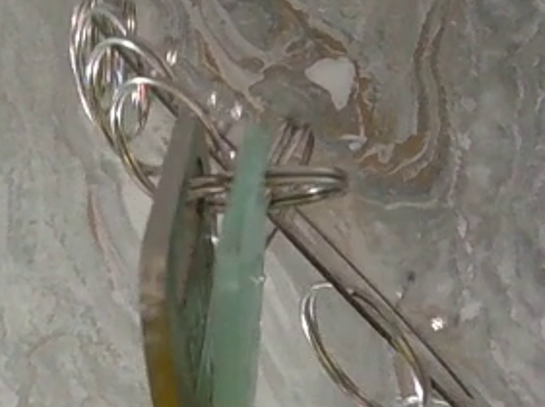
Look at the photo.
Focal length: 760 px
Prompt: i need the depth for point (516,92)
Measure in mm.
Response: 305

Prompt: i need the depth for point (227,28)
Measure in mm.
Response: 312

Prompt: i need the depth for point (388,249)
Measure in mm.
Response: 297

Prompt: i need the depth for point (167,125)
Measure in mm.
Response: 307

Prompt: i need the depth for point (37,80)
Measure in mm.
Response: 311

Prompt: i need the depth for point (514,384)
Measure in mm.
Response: 288

